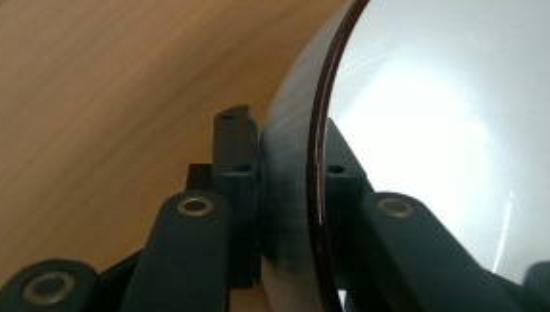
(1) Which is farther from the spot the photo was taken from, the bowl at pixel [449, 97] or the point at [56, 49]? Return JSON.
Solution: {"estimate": "bowl at pixel [449, 97]"}
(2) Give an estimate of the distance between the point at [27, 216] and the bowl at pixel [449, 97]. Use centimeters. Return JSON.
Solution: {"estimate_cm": 13.8}
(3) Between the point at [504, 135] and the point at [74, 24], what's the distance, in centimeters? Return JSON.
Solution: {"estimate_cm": 14.8}
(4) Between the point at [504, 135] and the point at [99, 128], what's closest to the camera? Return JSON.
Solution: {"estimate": "point at [99, 128]"}
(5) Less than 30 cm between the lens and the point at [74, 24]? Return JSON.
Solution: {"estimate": true}
